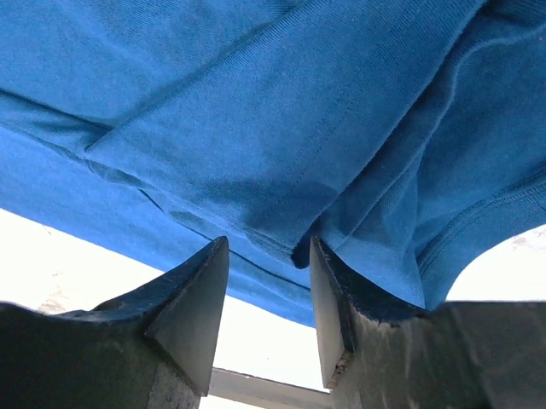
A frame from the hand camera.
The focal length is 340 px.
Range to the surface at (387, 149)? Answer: 134 mm.
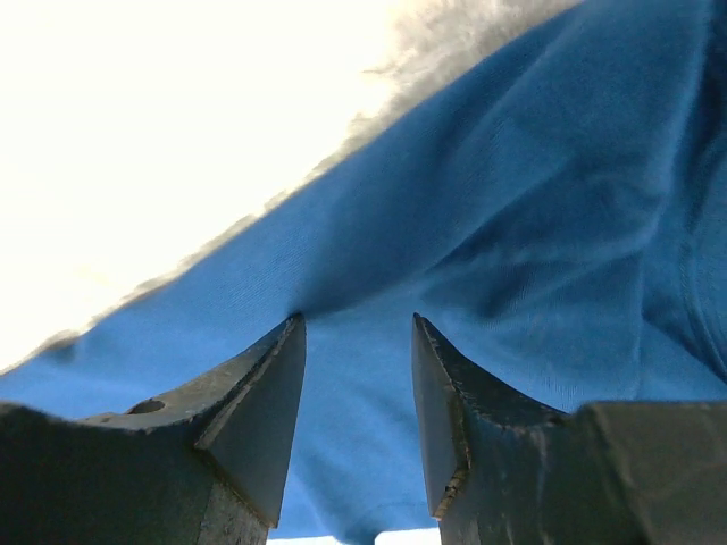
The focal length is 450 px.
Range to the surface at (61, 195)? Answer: 160 mm.
